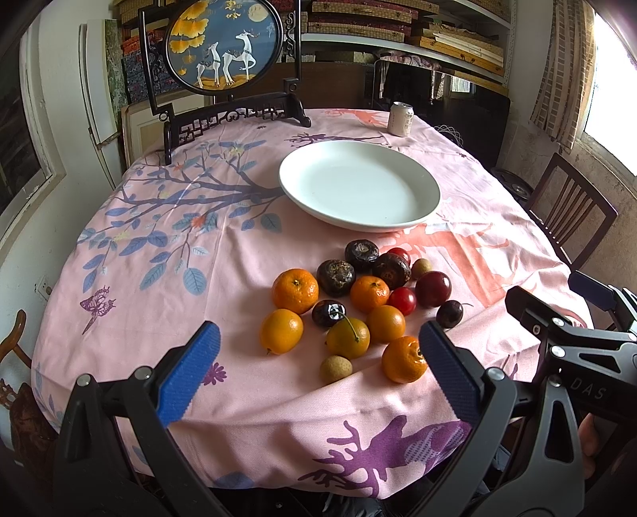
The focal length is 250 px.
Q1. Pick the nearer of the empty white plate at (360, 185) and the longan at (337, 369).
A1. longan

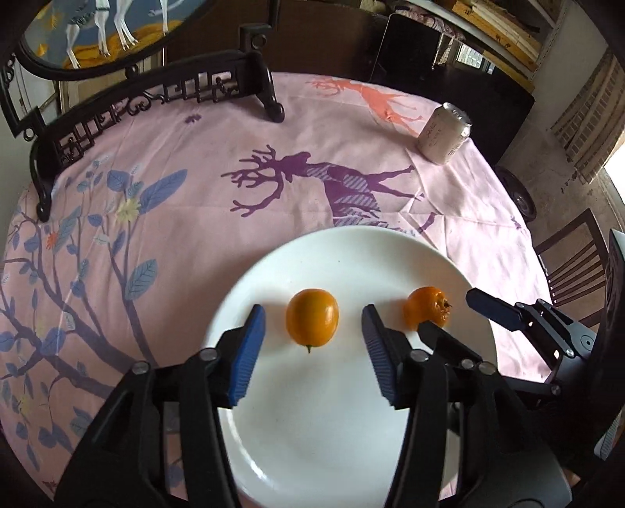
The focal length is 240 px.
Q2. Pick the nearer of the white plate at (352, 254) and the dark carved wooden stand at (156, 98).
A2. white plate

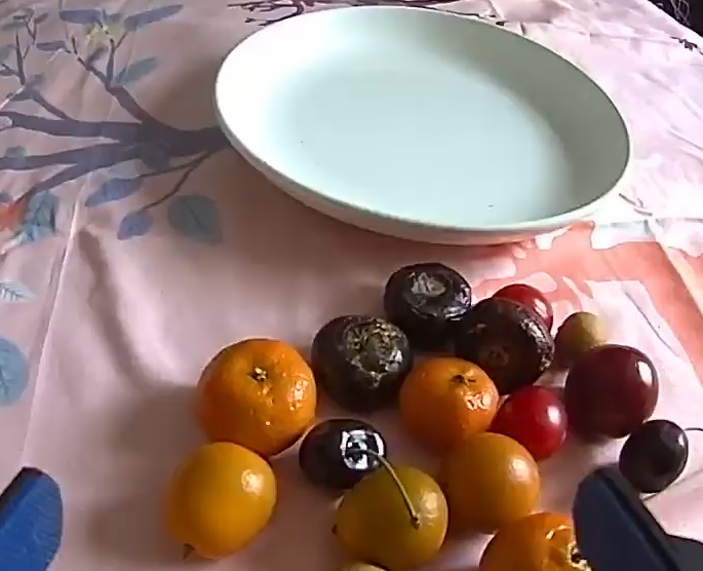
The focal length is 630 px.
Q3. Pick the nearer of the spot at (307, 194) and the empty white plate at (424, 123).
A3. spot at (307, 194)

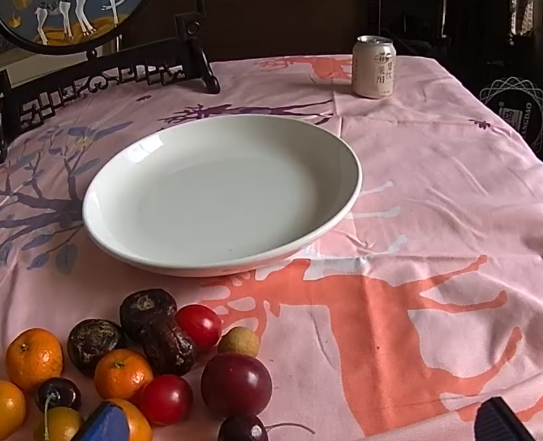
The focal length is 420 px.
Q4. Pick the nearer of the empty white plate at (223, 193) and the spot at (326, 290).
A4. spot at (326, 290)

